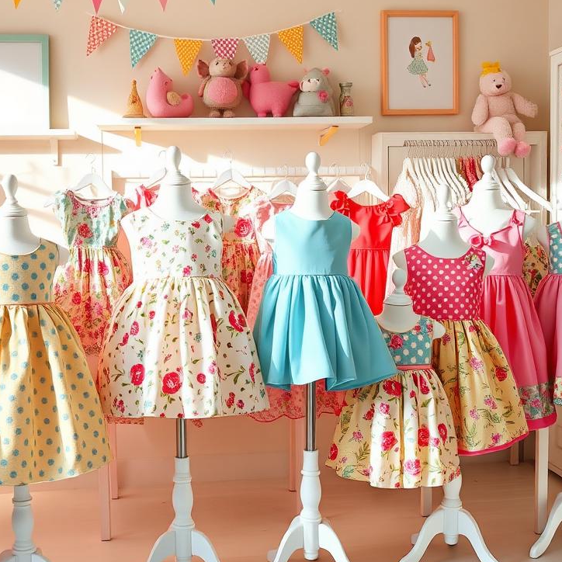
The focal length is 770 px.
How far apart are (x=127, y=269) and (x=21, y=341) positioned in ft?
3.16

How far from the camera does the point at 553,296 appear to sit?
108 inches

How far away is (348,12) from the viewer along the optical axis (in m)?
3.67

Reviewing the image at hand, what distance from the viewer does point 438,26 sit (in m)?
3.74

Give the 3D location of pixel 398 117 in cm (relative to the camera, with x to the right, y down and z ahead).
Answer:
(57, -80, 375)

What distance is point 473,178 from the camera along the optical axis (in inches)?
144

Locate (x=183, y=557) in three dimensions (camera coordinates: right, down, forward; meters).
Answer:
(-0.32, 0.89, 2.52)

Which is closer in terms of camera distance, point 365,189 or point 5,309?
point 5,309

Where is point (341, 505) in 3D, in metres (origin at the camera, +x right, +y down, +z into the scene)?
(0.24, 0.90, 3.16)

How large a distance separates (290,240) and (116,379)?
652 mm

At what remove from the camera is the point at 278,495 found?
332 cm

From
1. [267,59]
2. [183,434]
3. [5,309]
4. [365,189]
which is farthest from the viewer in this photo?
[267,59]

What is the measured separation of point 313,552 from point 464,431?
62 cm

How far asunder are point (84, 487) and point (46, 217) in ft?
4.02

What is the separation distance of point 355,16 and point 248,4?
522 millimetres

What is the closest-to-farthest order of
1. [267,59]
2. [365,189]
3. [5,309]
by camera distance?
[5,309]
[365,189]
[267,59]

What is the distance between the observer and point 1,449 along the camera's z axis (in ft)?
6.57

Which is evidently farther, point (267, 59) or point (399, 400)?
point (267, 59)

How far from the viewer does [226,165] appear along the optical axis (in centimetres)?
360

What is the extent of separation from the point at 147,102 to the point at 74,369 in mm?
1710

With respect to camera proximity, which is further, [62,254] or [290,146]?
[290,146]

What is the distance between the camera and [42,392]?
6.75 ft

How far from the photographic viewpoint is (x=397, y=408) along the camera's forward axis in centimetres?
237
